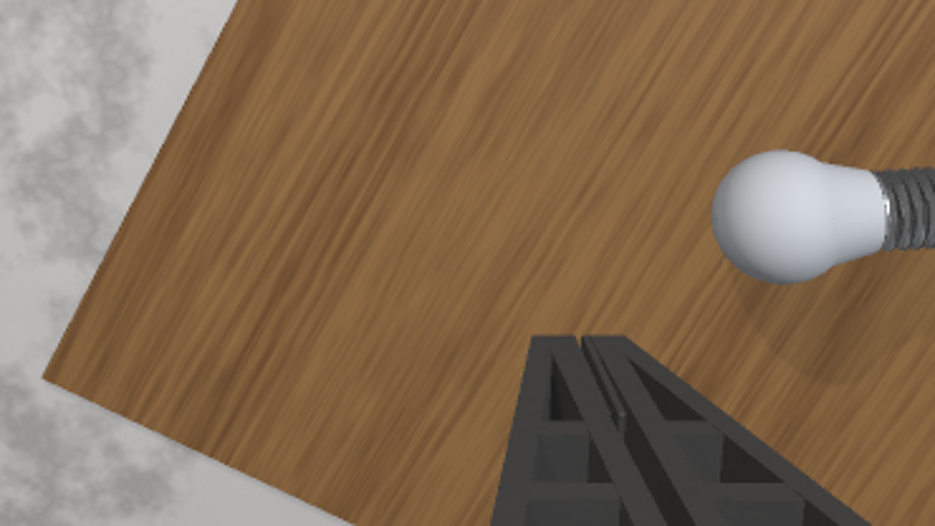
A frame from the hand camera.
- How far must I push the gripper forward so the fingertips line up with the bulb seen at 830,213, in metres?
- 0.238 m in the pointing direction.
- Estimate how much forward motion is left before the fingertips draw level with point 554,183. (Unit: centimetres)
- 27.6 cm in the pointing direction.
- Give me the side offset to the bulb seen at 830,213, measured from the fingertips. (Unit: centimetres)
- About 12.6 cm right, I think.
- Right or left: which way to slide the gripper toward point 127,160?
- Left, judging by the image.
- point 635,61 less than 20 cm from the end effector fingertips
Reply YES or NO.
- NO
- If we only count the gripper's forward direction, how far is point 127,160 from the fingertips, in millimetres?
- About 277 mm along the axis.
